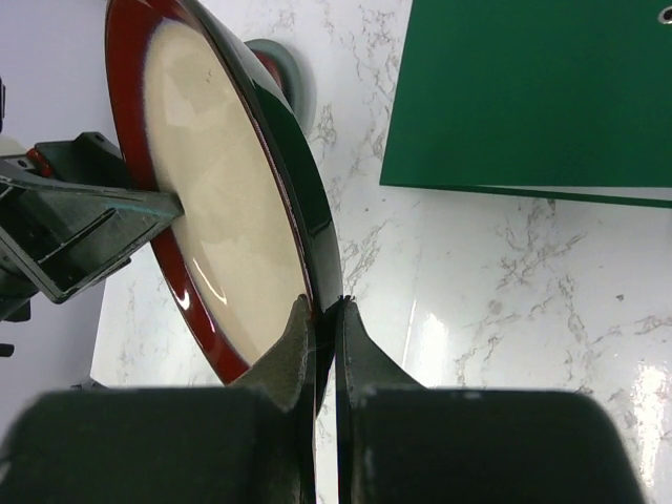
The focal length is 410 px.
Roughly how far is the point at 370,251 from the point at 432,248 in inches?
2.79

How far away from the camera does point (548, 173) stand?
0.321 meters

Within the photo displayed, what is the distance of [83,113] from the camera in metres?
0.724

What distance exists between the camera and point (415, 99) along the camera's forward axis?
42.9cm

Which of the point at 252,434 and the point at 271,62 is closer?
the point at 252,434

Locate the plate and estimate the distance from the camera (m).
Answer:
(221,210), 0.206 m

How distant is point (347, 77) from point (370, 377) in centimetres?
47.6

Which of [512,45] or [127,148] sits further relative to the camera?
[512,45]

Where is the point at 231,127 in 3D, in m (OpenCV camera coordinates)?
(-0.042, -0.051, 0.167)

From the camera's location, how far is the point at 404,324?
1.391ft

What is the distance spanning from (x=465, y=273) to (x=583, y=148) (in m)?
0.147

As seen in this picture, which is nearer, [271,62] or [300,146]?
[300,146]

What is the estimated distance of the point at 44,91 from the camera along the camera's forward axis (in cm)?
67.0

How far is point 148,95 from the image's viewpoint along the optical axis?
0.210 m

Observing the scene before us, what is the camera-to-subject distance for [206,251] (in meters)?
0.239

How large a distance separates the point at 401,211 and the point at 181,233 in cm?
25.0

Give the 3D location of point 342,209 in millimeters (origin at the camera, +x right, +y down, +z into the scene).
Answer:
(10, -51, 479)

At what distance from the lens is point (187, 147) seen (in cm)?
20.7
